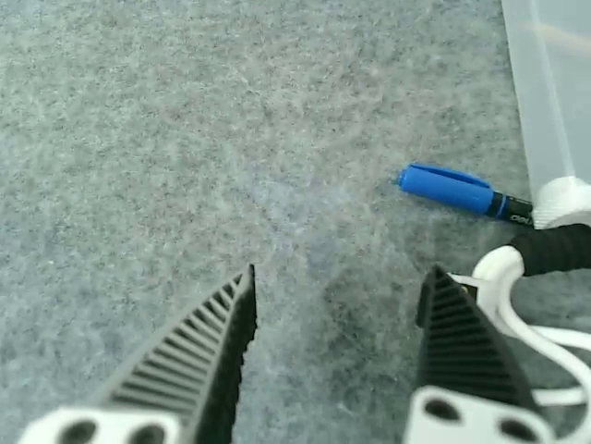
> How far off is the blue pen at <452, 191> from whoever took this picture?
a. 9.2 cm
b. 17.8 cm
b.
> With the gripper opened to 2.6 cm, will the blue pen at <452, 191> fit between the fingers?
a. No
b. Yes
b.
